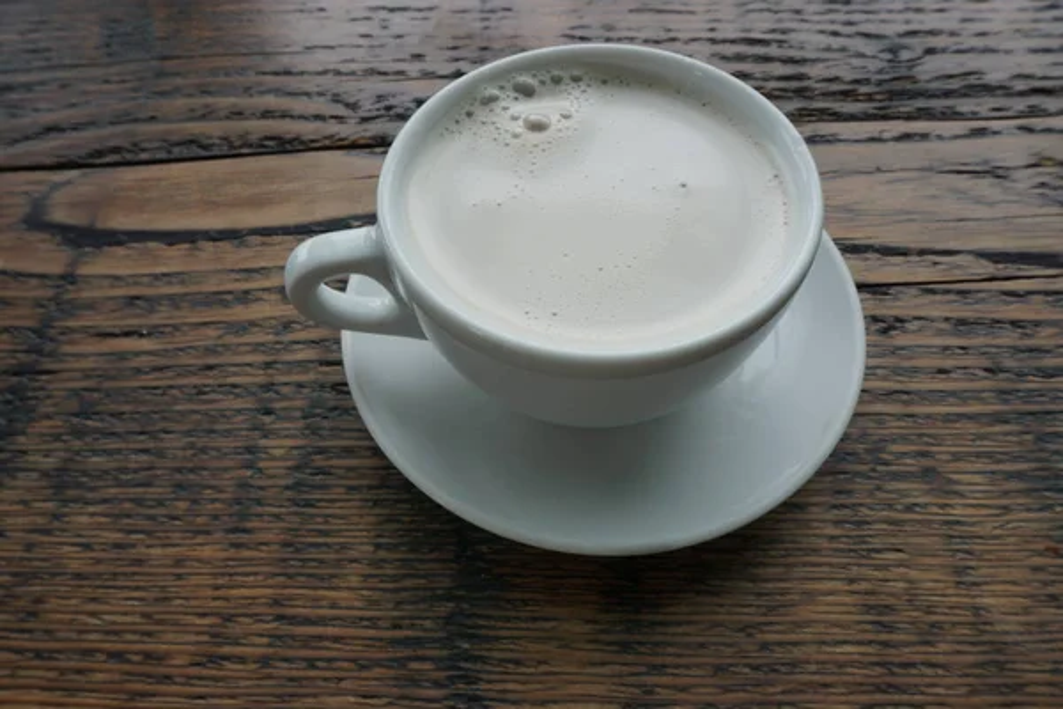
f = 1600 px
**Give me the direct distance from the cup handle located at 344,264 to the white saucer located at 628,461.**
8.8 centimeters

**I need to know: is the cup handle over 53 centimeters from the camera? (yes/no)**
no

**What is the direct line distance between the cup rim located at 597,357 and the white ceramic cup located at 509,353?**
2.1 centimeters

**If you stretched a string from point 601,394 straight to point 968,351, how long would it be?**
12.2 centimeters

